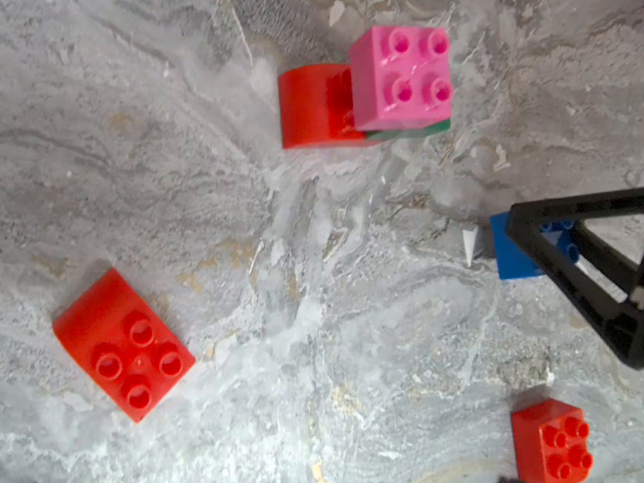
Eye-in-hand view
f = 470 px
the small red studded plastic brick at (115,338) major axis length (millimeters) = 47
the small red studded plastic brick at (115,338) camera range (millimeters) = 172
